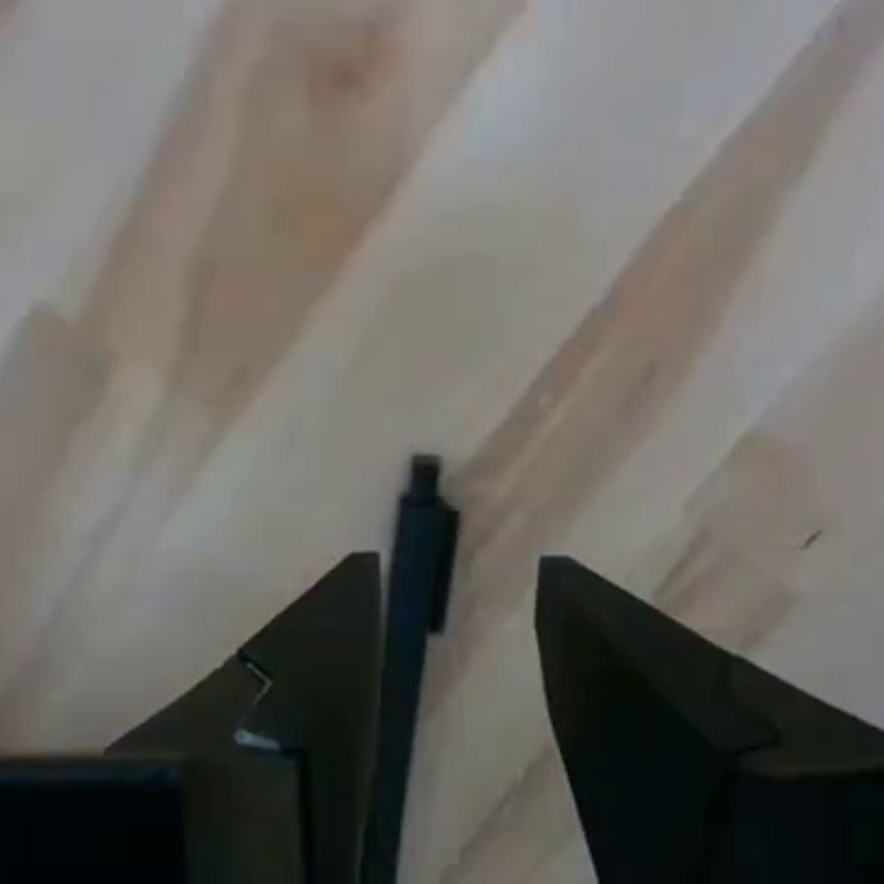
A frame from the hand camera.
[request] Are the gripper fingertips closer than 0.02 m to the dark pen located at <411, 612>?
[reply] nope
